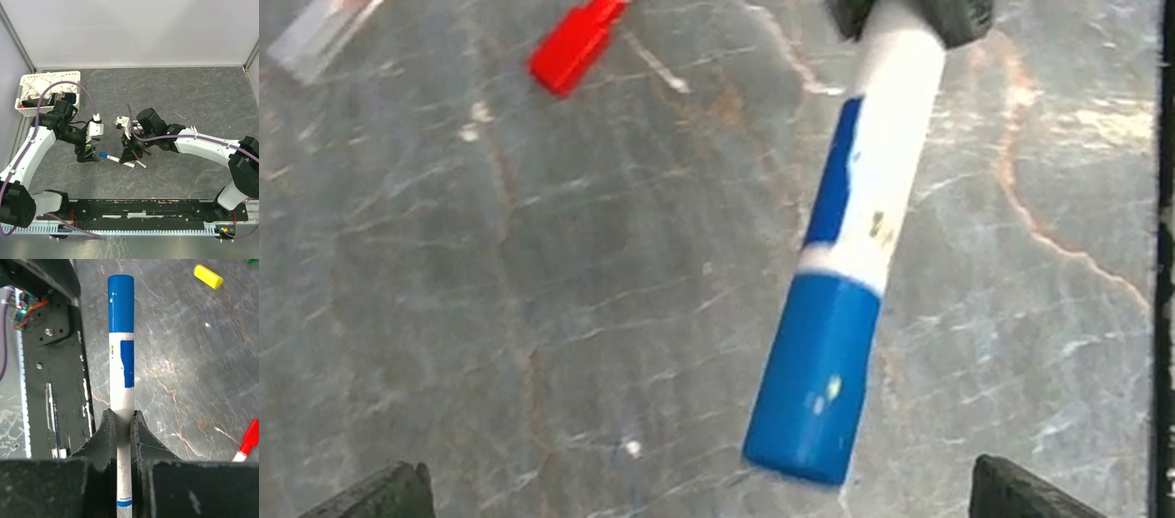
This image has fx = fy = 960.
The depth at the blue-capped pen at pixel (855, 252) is 14.7 cm.
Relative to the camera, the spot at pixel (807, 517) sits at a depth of 28.4 cm.
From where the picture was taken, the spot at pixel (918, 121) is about 15.9 cm away.
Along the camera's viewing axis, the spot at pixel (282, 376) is 28.1 cm out.
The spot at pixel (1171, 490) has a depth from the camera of 29.0 cm.
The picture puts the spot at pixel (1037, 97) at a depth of 30.1 cm.
